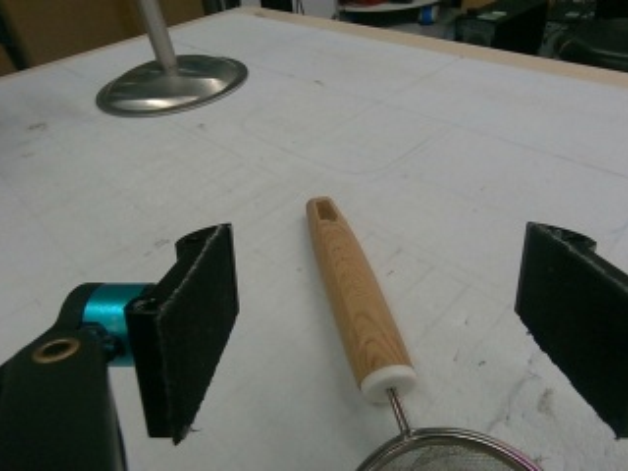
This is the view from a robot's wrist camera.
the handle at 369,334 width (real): 0.020 m.
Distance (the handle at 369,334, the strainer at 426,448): 0.041 m.
